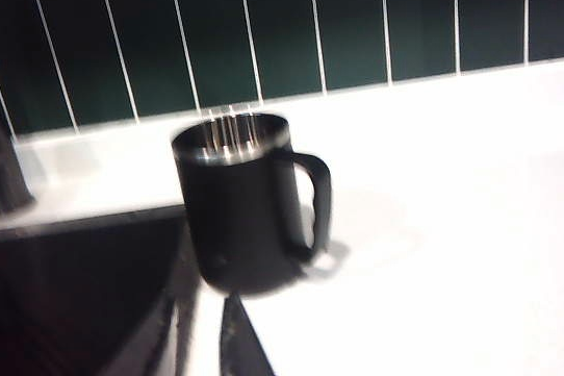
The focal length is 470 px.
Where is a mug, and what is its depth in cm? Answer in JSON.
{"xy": [234, 159], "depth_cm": 29.6}
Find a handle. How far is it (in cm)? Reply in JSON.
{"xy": [313, 165], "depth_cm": 29.3}
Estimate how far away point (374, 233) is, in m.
0.377
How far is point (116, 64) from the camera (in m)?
0.560
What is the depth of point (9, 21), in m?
0.547
